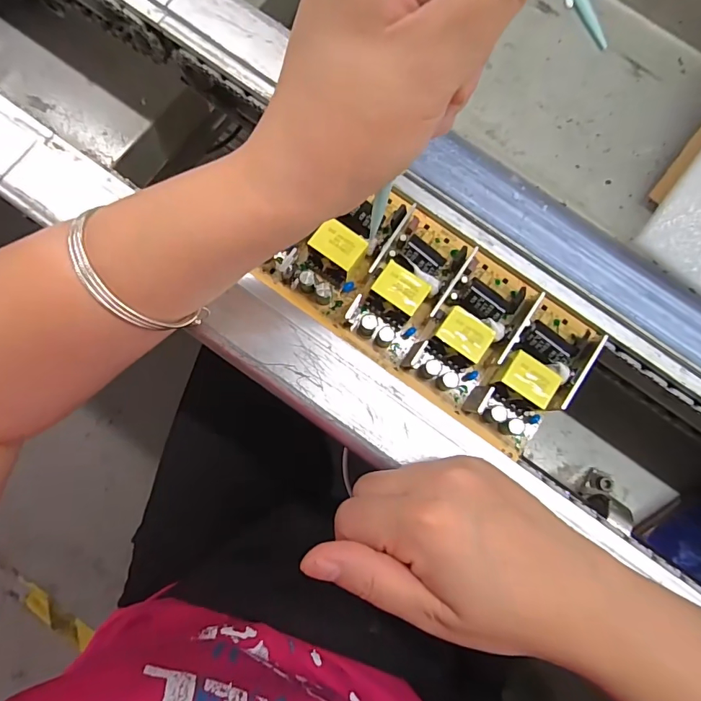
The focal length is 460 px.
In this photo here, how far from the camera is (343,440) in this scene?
25.3cm

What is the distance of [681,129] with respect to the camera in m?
0.29

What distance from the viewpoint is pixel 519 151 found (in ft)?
0.94

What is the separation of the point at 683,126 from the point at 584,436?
0.766ft

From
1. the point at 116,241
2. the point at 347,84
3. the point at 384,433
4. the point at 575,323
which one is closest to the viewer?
the point at 347,84

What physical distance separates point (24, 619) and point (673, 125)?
1.27m

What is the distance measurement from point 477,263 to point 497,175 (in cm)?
5.6

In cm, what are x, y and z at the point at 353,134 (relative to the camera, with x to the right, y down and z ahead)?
(0.1, -7.0, 14.8)

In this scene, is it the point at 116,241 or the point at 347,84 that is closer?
the point at 347,84

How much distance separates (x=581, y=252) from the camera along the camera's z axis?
0.28 meters

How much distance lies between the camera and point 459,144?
0.28 m

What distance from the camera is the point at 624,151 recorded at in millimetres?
289

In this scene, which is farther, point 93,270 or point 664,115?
point 664,115

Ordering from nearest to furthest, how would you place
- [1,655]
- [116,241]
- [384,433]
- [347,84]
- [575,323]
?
1. [347,84]
2. [116,241]
3. [384,433]
4. [575,323]
5. [1,655]

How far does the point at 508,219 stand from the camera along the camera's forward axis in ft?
0.91

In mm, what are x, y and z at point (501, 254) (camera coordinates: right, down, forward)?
(93, -59, 280)

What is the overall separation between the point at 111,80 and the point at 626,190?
425 mm

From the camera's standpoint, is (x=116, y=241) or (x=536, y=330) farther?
(x=536, y=330)

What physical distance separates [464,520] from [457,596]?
0.095 feet

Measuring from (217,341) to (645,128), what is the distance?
11.83 inches

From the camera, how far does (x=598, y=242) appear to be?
0.28 m

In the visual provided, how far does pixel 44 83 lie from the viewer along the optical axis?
1.317 ft

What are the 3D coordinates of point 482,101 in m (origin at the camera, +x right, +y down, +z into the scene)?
(0.083, -0.158, 0.288)
